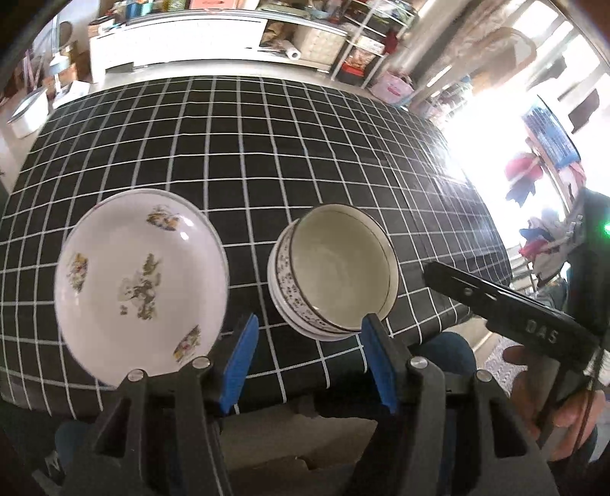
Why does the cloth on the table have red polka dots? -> It doesn't; it's black with white grid lines.
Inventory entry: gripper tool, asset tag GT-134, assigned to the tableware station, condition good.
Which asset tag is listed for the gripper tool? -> The gripper tool's asset tag is GT-134.
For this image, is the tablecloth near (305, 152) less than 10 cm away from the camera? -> no
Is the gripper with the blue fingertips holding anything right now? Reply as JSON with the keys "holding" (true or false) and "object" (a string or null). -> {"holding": false, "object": null}
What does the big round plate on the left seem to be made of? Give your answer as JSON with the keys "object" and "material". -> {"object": "plate", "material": "glazed ceramic"}
